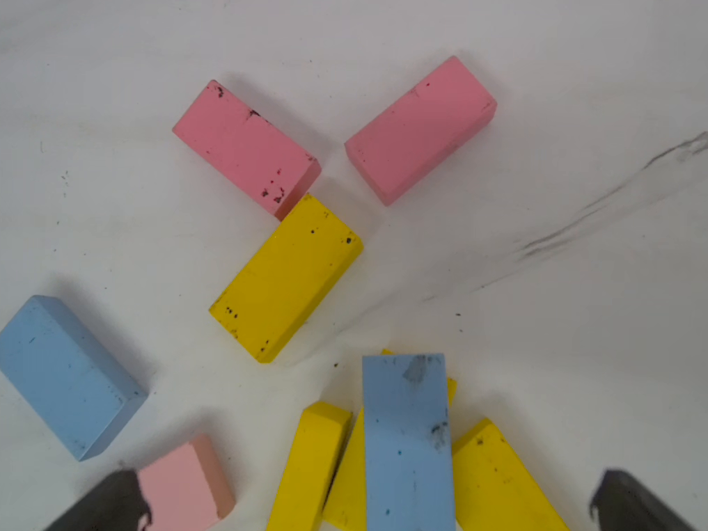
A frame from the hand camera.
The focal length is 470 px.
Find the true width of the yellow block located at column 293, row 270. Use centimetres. 3.2 cm
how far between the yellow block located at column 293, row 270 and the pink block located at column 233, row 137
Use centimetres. 6.2 cm
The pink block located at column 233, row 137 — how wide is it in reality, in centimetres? 2.8 cm
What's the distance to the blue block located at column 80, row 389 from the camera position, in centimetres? 18.4 cm
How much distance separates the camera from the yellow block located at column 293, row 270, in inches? 7.4 in
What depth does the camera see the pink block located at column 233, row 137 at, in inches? 8.0 in
